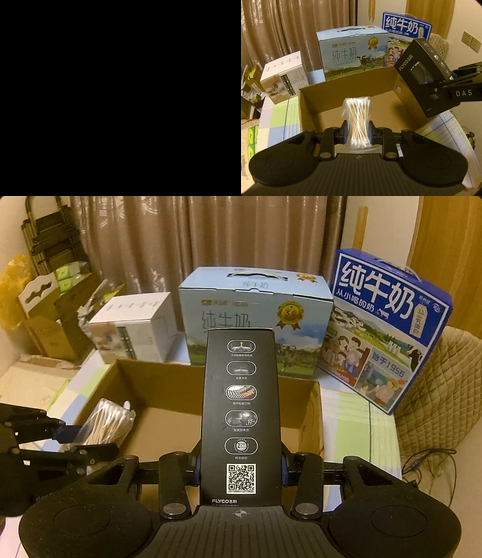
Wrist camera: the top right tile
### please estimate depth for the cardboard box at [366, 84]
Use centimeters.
It's roughly 36.2 centimeters from the lens.

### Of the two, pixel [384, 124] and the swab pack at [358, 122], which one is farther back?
Pixel [384, 124] is further.

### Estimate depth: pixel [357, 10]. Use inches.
Estimated at 37.8 inches.

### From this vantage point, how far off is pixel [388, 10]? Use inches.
21.0 inches.

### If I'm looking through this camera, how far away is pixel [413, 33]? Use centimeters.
39.9 centimeters or so.

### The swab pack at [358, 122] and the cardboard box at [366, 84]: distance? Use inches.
roughly 9.4 inches

